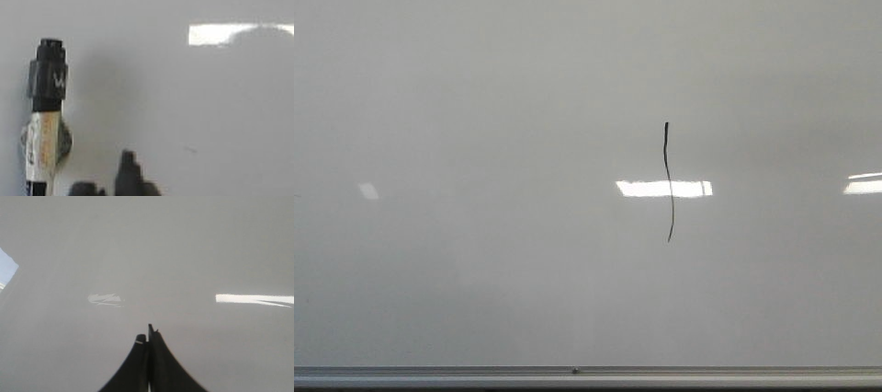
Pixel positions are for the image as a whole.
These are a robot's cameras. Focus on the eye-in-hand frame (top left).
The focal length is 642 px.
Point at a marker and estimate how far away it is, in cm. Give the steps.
Location: (45, 137)
Opposite edges: (25, 144), (57, 147)
Apparent size = sqrt((57 - 25)^2 + (147 - 144)^2) = 32 px
Physical size: about 1.8 cm
Depth = focal length * physical size / apparent size = 642 * 1.8 / 32 = 36.1 cm
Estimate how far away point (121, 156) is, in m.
0.38
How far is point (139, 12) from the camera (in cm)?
38.2
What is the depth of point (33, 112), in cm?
36.6
